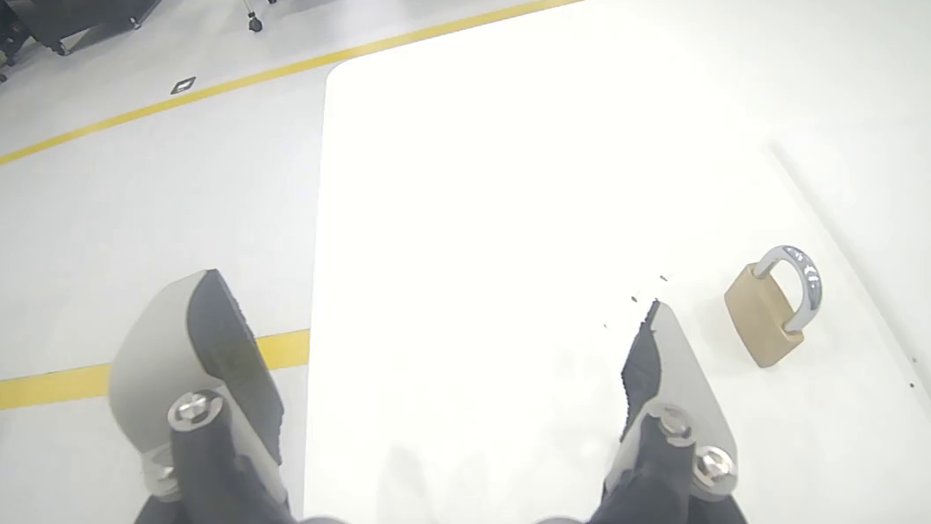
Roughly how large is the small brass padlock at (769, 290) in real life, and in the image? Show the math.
Actual size ≈ 4.2 cm
Edge pixels: (752, 263), (802, 340)
Apparent size = √((802 - 752)² + (340 - 263)²) = 92 px
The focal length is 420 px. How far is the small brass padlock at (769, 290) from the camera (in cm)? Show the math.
Depth = focal length × actual size / apparent size = 420 × 4.2 / 92 = 19.2 cm
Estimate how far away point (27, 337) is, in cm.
136.0
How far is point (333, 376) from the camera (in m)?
0.26
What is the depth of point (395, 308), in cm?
27.6
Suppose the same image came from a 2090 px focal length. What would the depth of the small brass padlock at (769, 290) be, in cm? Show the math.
Depth = focal length × actual size / apparent size = 2090 × 4.2 / 92 = 95.4 cm
